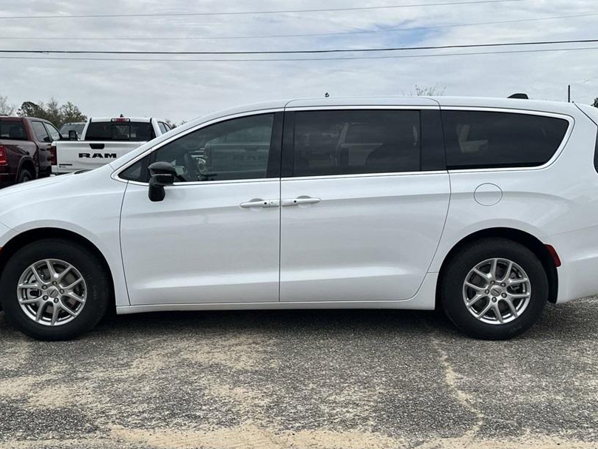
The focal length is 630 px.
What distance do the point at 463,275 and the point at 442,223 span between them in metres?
0.43

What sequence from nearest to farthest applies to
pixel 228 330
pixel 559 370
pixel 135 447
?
1. pixel 135 447
2. pixel 559 370
3. pixel 228 330

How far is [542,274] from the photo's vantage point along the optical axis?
4.72 metres

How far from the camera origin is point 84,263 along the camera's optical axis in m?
4.62

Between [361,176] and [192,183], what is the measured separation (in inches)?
49.7

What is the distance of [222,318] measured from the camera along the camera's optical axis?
5.38 m

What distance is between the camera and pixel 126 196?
4.65 m

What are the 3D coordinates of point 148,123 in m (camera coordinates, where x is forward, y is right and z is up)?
(12.78, -3.06, 2.04)

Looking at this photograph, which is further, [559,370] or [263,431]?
[559,370]

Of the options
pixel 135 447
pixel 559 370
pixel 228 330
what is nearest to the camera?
pixel 135 447

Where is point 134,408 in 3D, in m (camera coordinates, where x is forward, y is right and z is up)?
(3.59, -0.94, -1.05)

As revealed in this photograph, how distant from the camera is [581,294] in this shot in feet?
15.9

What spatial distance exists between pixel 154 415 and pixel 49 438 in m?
0.56

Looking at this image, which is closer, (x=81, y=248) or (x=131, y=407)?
(x=131, y=407)

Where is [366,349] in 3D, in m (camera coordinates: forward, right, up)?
(4.62, 0.49, -0.91)

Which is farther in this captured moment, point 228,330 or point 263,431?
point 228,330

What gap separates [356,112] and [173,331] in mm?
2237

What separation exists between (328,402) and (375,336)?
4.28 feet

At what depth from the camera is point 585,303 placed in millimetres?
6000

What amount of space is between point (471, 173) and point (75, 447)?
3.27 m

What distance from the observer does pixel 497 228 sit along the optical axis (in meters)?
4.78

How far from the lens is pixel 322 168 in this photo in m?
4.75

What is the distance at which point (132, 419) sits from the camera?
3.46m
